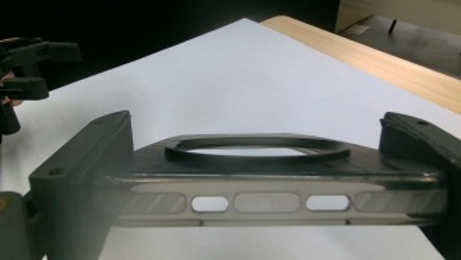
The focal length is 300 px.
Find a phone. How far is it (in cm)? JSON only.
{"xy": [260, 195], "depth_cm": 6.9}
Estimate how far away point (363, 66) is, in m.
0.503
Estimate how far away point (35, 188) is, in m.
0.063
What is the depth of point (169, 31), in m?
1.108
